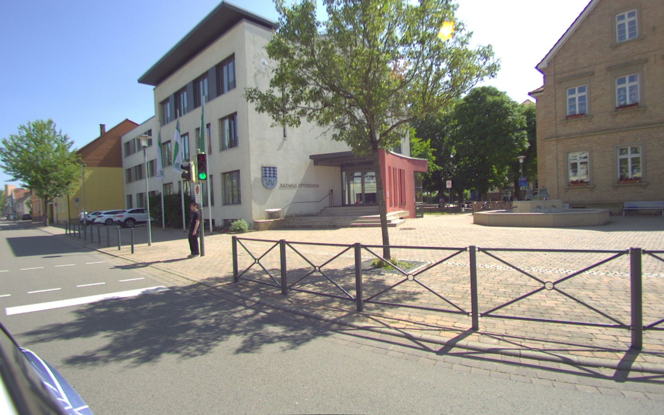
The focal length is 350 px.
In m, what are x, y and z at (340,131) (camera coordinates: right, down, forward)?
(0.31, -1.67, 7.86)

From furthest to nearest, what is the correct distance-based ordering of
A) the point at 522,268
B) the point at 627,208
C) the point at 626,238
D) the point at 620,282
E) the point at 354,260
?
the point at 627,208
the point at 626,238
the point at 354,260
the point at 522,268
the point at 620,282

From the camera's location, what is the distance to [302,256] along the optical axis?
9.92 meters

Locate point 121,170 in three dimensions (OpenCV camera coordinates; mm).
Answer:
(-27087, -4649, 45625)

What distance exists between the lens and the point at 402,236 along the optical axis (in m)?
13.7

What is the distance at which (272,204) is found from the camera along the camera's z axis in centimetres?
1983

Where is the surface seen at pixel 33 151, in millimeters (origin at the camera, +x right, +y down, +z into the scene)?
(-33778, -6137, 39669)

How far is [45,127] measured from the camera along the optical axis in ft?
125

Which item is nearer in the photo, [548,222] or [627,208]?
[548,222]

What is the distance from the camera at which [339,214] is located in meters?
21.5

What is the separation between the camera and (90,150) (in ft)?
142

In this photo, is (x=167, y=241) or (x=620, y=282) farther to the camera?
(x=167, y=241)

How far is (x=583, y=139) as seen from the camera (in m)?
21.6

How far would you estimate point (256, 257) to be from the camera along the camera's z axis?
9959 mm

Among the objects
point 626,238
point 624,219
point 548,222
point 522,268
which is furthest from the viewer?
point 624,219

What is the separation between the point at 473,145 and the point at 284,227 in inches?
1072

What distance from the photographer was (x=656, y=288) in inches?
215

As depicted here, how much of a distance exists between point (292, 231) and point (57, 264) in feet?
33.0

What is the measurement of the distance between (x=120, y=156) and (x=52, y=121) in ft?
26.6

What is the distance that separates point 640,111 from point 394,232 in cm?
1660

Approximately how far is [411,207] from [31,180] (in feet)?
141

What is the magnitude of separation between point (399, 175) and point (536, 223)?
32.9 ft

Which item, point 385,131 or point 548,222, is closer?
point 385,131
